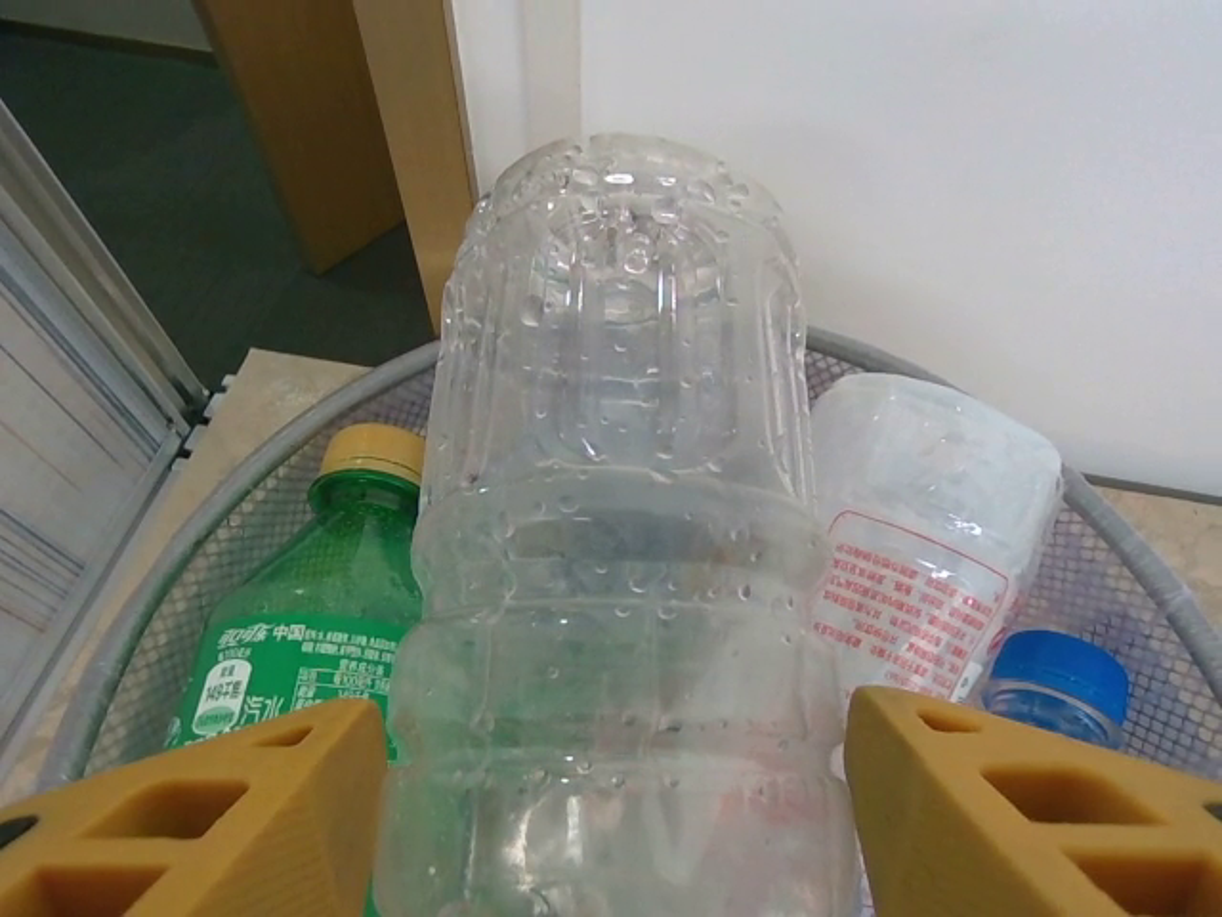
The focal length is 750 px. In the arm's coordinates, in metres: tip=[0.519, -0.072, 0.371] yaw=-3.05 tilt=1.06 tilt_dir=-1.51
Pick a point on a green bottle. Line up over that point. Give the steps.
Green bottle: at (287, 650)
Spot straight below the gripper: (609, 725)
Gap right in the picture ≈ -0.061 m
Gap up in the picture ≈ 0.026 m
Picture right, in the arm's axes = (cos(yaw), sin(yaw)) = (cos(-3.05), sin(-3.05)) = (-0.996, -0.091)
Picture up, in the arm's axes = (-sin(yaw), cos(yaw)) = (0.091, -0.996)
Move = gap right × picture right + gap up × picture up = -0.061 × (-0.996, -0.091) + 0.026 × (0.091, -0.996) = (0.063, -0.020) m
New position = tip + move = (0.519, -0.072) + (0.063, -0.020) = (0.582, -0.092) m
Length of the move = √(0.063² + (-0.020)²) = 0.066 m
Lined up to begin with (within 0.02 m)? 0.066 ≥ 0.02, so no
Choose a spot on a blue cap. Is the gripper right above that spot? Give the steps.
Blue cap: at (1056, 682)
Spot straight below the gripper: (609, 725)
Gap right in the picture ≈ 0.115 m
Gap up in the picture ≈ 0.033 m
Picture right, in the arm's axes = (cos(yaw), sin(yaw)) = (cos(-3.05), sin(-3.05)) = (-0.996, -0.091)
Picture up, in the arm's axes = (-sin(yaw), cos(yaw)) = (0.091, -0.996)
Move = gap right × picture right + gap up × picture up = 0.115 × (-0.996, -0.091) + 0.033 × (0.091, -0.996) = (-0.112, -0.043) m
New position = tip + move = (0.519, -0.072) + (-0.112, -0.043) = (0.407, -0.115) m
Length of the move = √((-0.112)² + (-0.043)²) = 0.120 m
Lined up (within 0.02 m)? 0.120 ≥ 0.02, so no
